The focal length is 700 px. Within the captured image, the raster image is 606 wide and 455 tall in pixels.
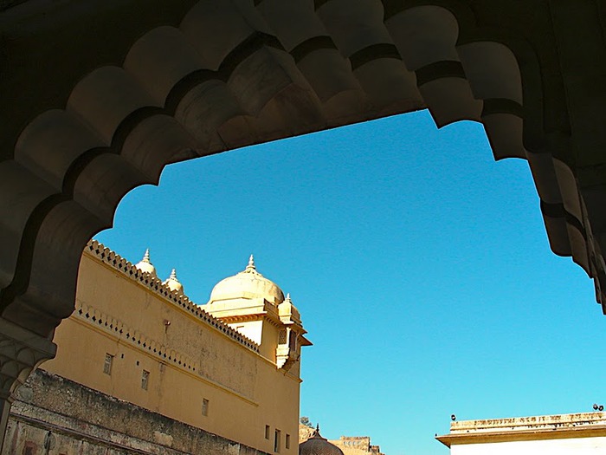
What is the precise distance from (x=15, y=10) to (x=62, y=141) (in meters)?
0.76

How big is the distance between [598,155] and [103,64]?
232 centimetres

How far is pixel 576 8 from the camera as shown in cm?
228

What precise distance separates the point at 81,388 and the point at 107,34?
10.1 meters

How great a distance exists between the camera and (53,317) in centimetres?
376

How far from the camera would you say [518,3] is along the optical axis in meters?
2.65

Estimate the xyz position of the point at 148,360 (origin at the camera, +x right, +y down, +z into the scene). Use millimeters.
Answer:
(-3940, 3377, 17922)

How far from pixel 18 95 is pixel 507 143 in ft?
7.86

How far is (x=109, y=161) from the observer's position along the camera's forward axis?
3779 mm

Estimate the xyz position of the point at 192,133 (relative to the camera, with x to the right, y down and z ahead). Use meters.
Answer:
(-0.61, -0.51, 3.86)

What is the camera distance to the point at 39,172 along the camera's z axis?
3.54m

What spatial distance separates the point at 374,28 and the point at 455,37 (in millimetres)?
419

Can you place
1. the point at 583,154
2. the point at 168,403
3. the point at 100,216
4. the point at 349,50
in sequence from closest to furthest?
the point at 583,154
the point at 349,50
the point at 100,216
the point at 168,403

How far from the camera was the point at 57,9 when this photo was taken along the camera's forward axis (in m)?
3.65

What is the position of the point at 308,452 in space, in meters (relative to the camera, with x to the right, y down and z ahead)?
(0.23, 9.08, 28.34)

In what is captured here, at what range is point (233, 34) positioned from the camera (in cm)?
347

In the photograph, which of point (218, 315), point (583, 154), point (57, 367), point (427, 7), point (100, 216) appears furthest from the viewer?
point (218, 315)

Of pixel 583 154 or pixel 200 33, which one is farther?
pixel 200 33

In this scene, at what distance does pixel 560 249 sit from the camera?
2984 mm

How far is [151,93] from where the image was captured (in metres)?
3.56

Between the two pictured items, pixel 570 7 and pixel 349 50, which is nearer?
pixel 570 7

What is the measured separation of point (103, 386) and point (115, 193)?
13054mm

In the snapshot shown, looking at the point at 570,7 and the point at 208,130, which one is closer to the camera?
the point at 570,7
